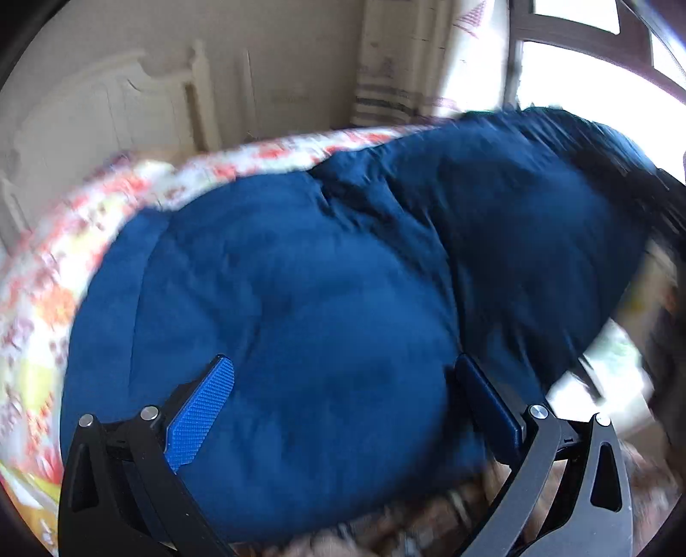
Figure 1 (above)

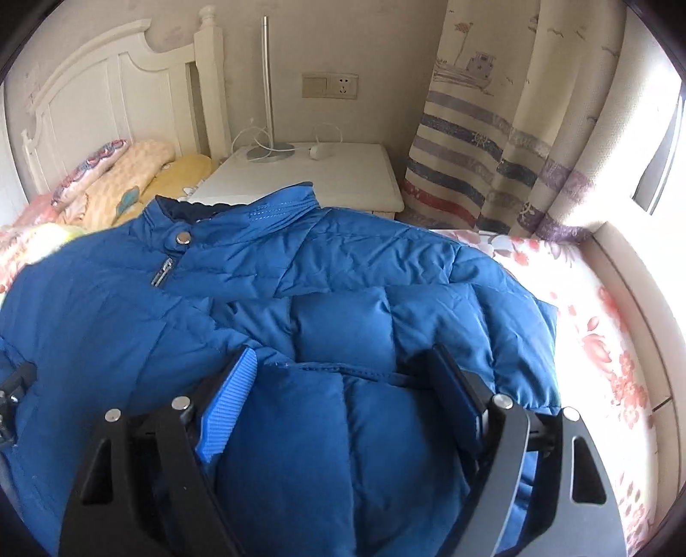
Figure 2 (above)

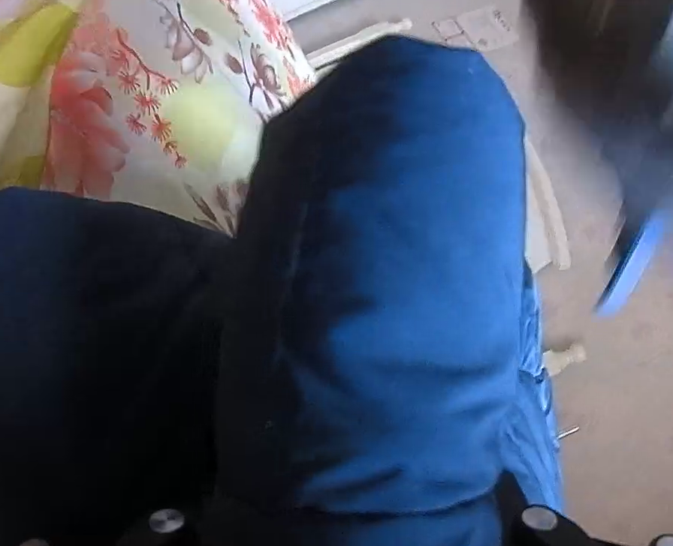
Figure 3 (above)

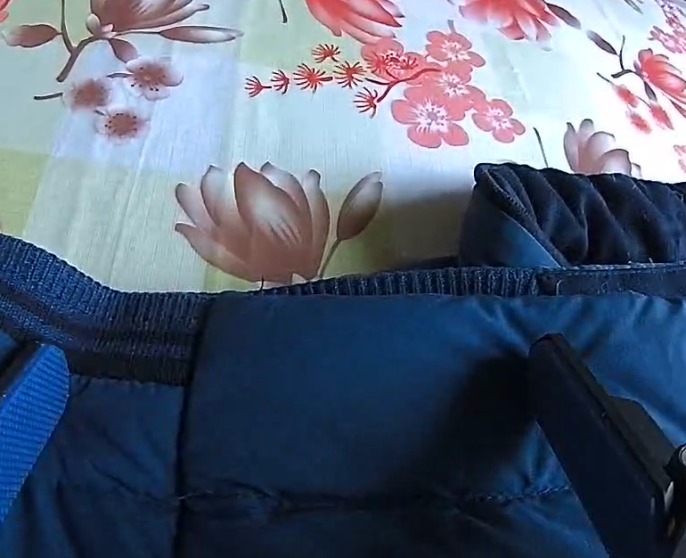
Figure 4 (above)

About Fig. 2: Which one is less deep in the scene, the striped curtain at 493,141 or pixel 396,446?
Closer: pixel 396,446

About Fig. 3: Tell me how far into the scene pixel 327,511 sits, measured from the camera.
Maybe 6.9 cm.

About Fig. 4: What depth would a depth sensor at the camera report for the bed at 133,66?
18.8 cm from the camera.

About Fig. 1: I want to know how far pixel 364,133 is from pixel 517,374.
That's roughly 60.6 cm.

